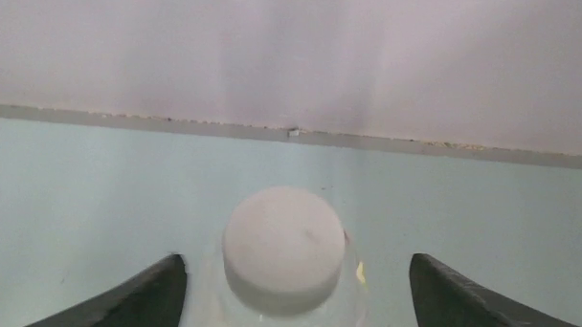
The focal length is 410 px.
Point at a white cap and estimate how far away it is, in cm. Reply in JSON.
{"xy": [284, 235], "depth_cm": 12.6}
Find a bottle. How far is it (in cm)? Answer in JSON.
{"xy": [279, 293], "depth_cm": 12.1}
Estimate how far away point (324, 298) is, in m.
0.131
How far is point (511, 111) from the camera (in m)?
0.414
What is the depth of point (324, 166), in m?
0.434
